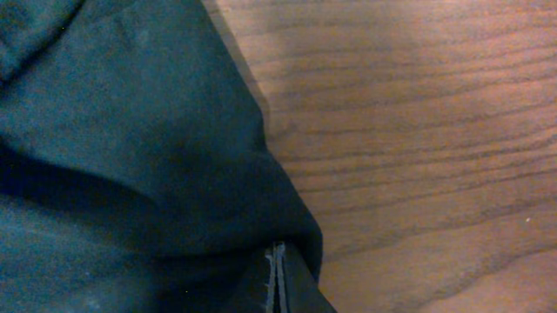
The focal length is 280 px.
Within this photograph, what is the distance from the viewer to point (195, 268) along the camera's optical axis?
0.315 feet

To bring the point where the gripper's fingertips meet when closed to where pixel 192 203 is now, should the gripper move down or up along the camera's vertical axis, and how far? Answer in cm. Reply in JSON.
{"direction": "up", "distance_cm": 1.8}

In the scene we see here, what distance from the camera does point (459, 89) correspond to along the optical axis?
117 mm

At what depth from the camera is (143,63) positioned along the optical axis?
0.326 ft

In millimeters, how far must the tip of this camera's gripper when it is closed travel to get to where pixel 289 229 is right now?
11

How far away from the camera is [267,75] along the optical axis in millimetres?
106

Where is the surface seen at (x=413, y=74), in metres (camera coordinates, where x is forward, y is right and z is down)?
(0.114, 0.056, -0.033)

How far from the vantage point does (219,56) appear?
0.10m

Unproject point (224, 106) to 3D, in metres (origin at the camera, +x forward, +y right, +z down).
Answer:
(0.101, -0.019, -0.017)

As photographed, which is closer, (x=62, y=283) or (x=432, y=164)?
(x=62, y=283)

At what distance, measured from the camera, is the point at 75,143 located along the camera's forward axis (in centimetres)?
9.2

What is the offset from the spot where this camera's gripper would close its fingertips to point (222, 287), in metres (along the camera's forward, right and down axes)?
(0.002, -0.018, 0.011)

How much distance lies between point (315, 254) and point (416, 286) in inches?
1.65

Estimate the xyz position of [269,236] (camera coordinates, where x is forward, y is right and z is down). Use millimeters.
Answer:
(98, -2, 28)

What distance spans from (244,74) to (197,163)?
0.04 m

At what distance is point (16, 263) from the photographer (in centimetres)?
8.8

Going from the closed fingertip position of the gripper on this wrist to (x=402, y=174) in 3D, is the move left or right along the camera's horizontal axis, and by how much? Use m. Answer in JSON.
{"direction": "right", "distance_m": 0.049}

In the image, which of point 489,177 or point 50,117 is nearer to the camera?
point 50,117

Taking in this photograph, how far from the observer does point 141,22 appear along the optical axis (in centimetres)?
10.0

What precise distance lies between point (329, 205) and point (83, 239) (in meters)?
0.08

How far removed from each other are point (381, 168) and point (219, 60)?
73 mm

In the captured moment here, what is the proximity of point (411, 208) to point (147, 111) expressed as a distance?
0.341 ft

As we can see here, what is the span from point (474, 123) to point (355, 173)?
0.06 m

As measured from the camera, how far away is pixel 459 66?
0.12m
